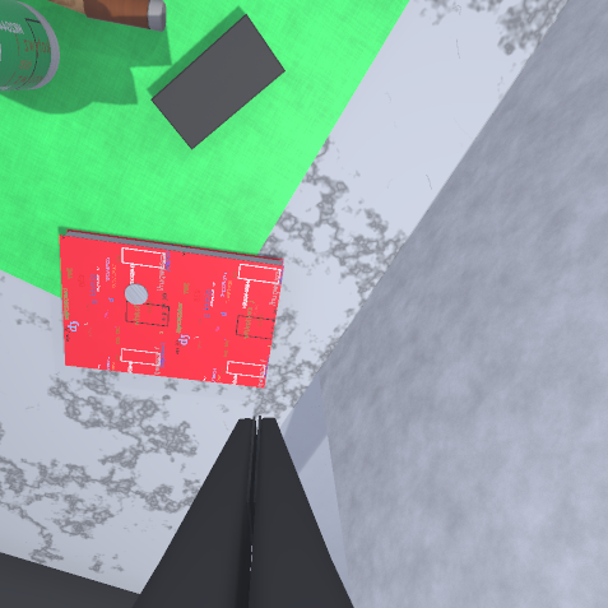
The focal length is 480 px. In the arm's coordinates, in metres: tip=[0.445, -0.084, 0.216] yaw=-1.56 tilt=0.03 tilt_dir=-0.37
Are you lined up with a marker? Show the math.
Marker: at (123, 12)
Spot straight below the gripper: (269, 192)
Offset right in the picture ~ -0.092 m
Offset up in the picture ~ 0.127 m
Picture right, in the arm's axes = (cos(yaw), sin(yaw)) = (cos(-1.56), sin(-1.56)) = (0.011, -1.000)
Picture up, in the arm's axes = (-sin(yaw), cos(yaw)) = (1.000, 0.011)
Move = offset right * picture right + offset up * picture up = -0.092 * (0.011, -1.000) + 0.127 * (1.000, 0.011) = (0.126, 0.093) m
Target = tip + move = (0.445, -0.084) + (0.126, 0.093) = (0.571, 0.009) m
Distance to move = sqrt(0.126**2 + 0.093**2) = 0.157 m
Lined up (within 0.02 m)? 0.157 >= 0.02, so no
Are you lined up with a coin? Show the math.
Coin: at (137, 293)
Spot straight below the gripper: (269, 192)
Offset right in the picture ~ -0.117 m
Offset up in the picture ~ -0.078 m
Picture right, in the arm's axes = (cos(yaw), sin(yaw)) = (cos(-1.56), sin(-1.56)) = (0.011, -1.000)
Picture up, in the arm's axes = (-sin(yaw), cos(yaw)) = (1.000, 0.011)
Move = offset right * picture right + offset up * picture up = -0.117 * (0.011, -1.000) + (-0.078) * (1.000, 0.011) = (-0.079, 0.116) m
Target = tip + move = (0.445, -0.084) + (-0.079, 0.116) = (0.366, 0.032) m
Distance to move = sqrt((-0.079)**2 + 0.116**2) = 0.140 m
Lined up (within 0.02 m)? 0.140 >= 0.02, so no
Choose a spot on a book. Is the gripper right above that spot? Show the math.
Book: at (180, 314)
Spot straight below the gripper: (269, 192)
Offset right in the picture ~ -0.083 m
Offset up in the picture ~ -0.100 m
Picture right, in the arm's axes = (cos(yaw), sin(yaw)) = (cos(-1.56), sin(-1.56)) = (0.011, -1.000)
Picture up, in the arm's axes = (-sin(yaw), cos(yaw)) = (1.000, 0.011)
Move = offset right * picture right + offset up * picture up = -0.083 * (0.011, -1.000) + (-0.100) * (1.000, 0.011) = (-0.101, 0.082) m
Target = tip + move = (0.445, -0.084) + (-0.101, 0.082) = (0.344, -0.002) m
Distance to move = sqrt((-0.101)**2 + 0.082**2) = 0.130 m
Lined up (within 0.02 m)? 0.130 >= 0.02, so no
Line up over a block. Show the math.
Block: at (218, 82)
Spot straight below the gripper: (269, 192)
Offset right in the picture ~ -0.032 m
Offset up in the picture ~ 0.083 m
Picture right, in the arm's axes = (cos(yaw), sin(yaw)) = (cos(-1.56), sin(-1.56)) = (0.011, -1.000)
Picture up, in the arm's axes = (-sin(yaw), cos(yaw)) = (1.000, 0.011)
Move = offset right * picture right + offset up * picture up = -0.032 * (0.011, -1.000) + 0.083 * (1.000, 0.011) = (0.083, 0.033) m
Target = tip + move = (0.445, -0.084) + (0.083, 0.033) = (0.528, -0.051) m
Distance to move = sqrt(0.083**2 + 0.033**2) = 0.089 m
Lined up to begin with (within 0.02 m)? 0.089 >= 0.02, so no
